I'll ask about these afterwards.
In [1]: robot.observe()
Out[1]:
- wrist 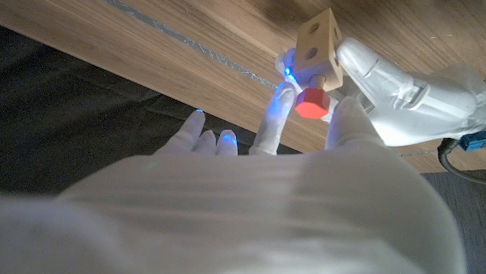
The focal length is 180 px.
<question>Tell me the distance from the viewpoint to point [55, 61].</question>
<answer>0.457 m</answer>
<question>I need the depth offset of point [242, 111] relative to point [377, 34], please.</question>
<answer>0.288 m</answer>
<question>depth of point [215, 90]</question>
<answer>0.494 m</answer>
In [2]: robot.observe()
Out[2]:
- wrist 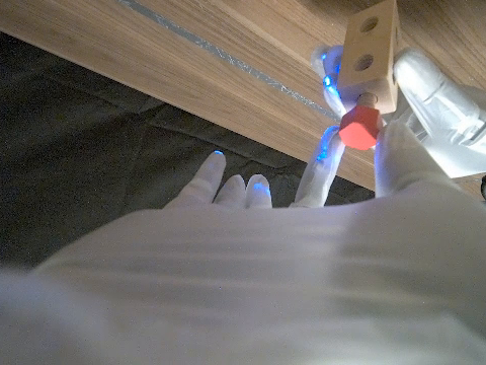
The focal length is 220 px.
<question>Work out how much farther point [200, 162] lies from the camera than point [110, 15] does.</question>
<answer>0.243 m</answer>
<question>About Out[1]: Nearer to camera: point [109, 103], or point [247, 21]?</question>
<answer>point [247, 21]</answer>
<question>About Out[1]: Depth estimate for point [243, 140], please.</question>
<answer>0.678 m</answer>
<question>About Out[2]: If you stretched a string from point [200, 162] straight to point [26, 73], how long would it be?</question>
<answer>0.353 m</answer>
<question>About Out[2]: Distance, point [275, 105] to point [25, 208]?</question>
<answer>0.516 m</answer>
